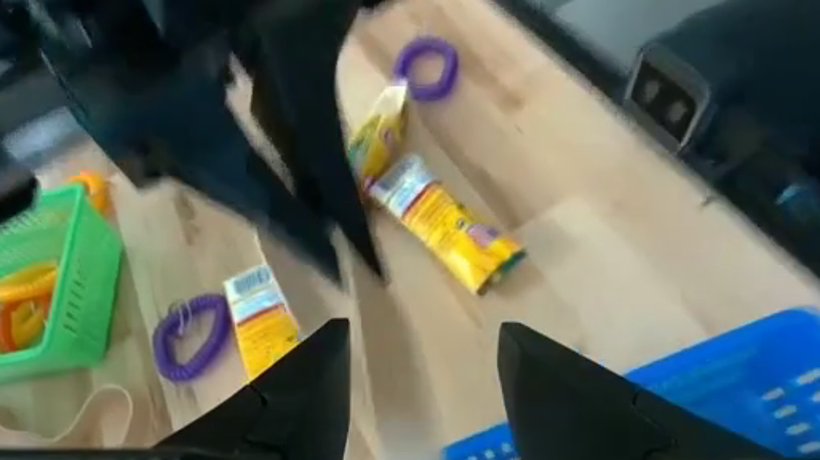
To align with the gripper, the small yellow packet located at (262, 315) must be shifted in the image frame to the right.
In this photo, the way the blue basket located at (777, 380) must go, left or right, to reach the small yellow packet is left.
Gripper direction (vertical, image) to get away from the blue basket located at (777, 380): up.
